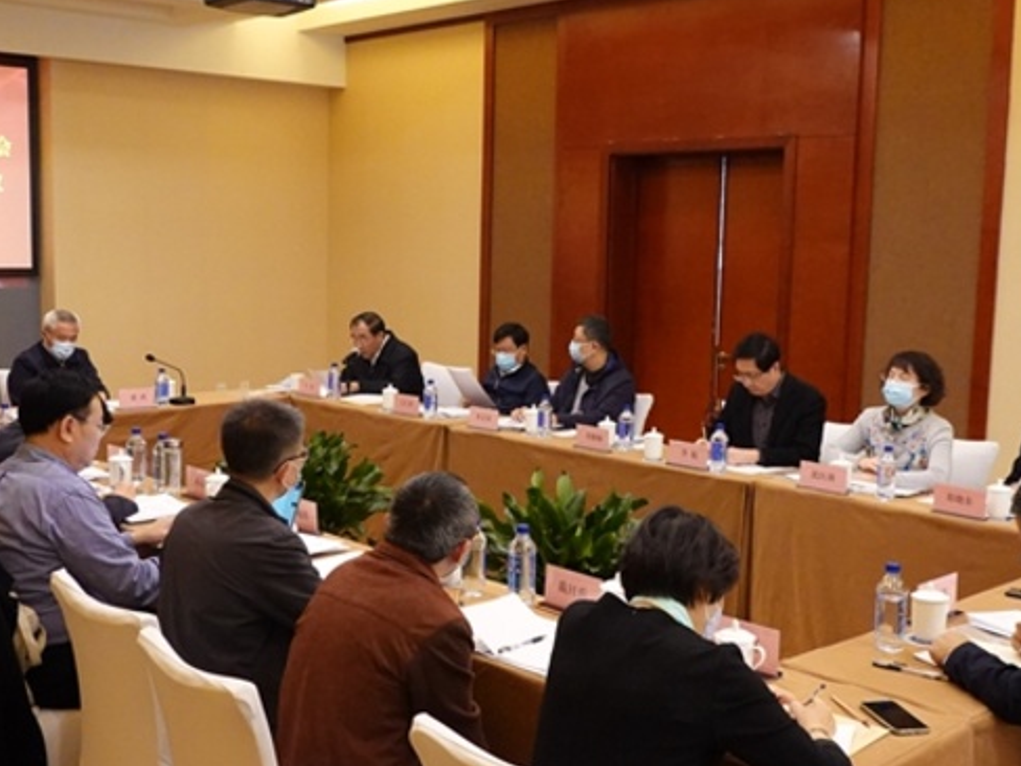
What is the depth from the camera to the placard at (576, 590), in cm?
316.3
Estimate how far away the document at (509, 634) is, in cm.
294.5
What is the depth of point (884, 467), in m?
4.783
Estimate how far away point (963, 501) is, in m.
4.471
